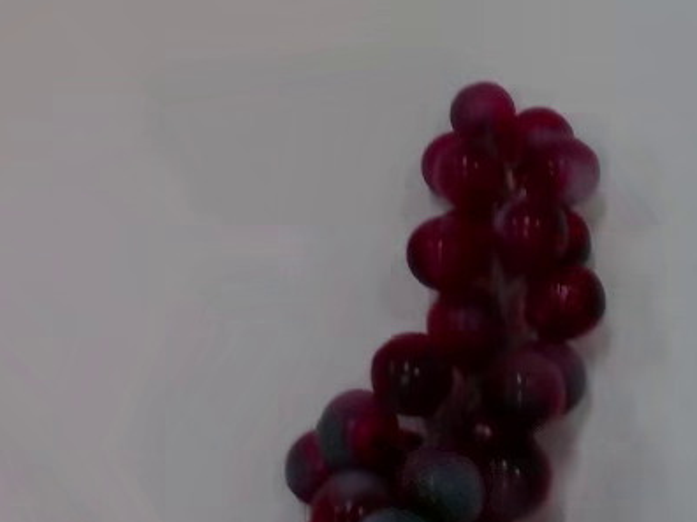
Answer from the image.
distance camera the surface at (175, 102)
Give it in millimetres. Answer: Looks like 333 millimetres.
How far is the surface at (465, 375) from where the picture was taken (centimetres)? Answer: Close to 24.3 centimetres.
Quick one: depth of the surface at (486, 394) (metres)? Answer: Maybe 0.237 metres.
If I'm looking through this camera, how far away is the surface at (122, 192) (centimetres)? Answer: It's about 31.9 centimetres away.
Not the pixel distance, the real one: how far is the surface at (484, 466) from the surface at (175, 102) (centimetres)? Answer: It's about 16.1 centimetres.
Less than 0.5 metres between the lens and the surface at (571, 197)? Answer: Yes.
